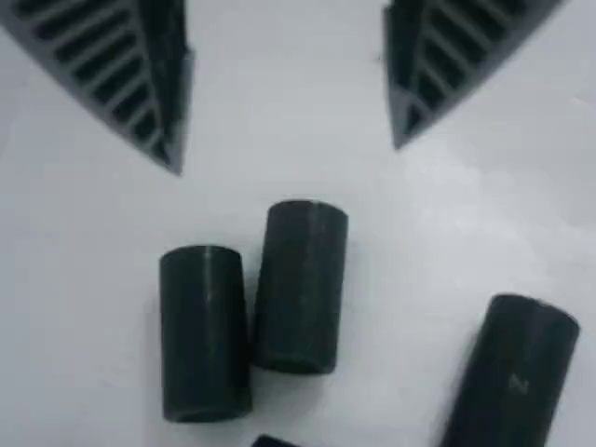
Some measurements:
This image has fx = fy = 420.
Where along the depth axis is the spot at (x=479, y=98), counting from the camera? Give it in centimeters. A rough figure will do.

18 centimeters

Camera-to-spot at (x=191, y=131) range? Give it in centimeters. A rough figure will do.

19 centimeters

If I'm looking through this camera, how far away is the spot at (x=251, y=290)? Give it in centimeters. A rough figure will do.

21 centimeters

Work out how far the spot at (x=212, y=263) is from the camera's viewpoint. Give it in centimeters. A rough figure will do.

18 centimeters

Let me check the distance from the spot at (x=251, y=290) to the spot at (x=191, y=131). Give it in centimeters. A rough figure will do.

8 centimeters

